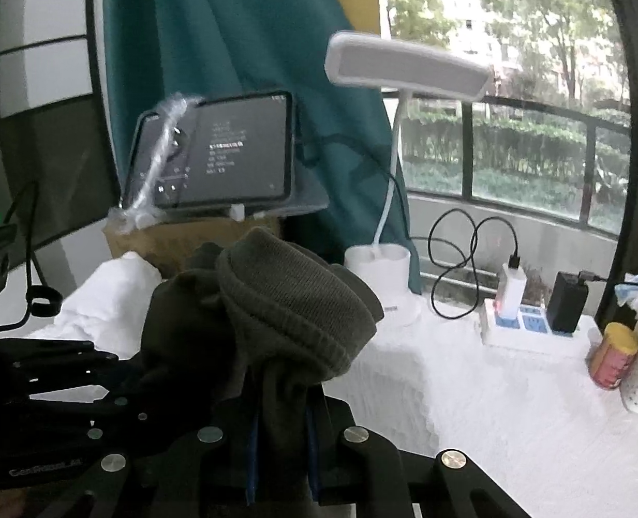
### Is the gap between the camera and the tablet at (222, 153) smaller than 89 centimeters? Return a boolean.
true

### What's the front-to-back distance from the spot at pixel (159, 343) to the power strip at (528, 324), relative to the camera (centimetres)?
19.7 centimeters

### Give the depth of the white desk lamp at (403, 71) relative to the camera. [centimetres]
21.7 centimeters

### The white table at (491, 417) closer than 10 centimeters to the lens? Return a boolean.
false

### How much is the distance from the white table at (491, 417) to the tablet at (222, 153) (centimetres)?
42.8 centimeters

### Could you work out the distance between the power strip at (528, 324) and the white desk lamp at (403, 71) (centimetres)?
31.4 centimeters

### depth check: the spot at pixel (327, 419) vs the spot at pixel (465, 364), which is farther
the spot at pixel (465, 364)

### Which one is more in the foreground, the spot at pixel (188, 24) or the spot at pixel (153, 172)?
the spot at pixel (153, 172)

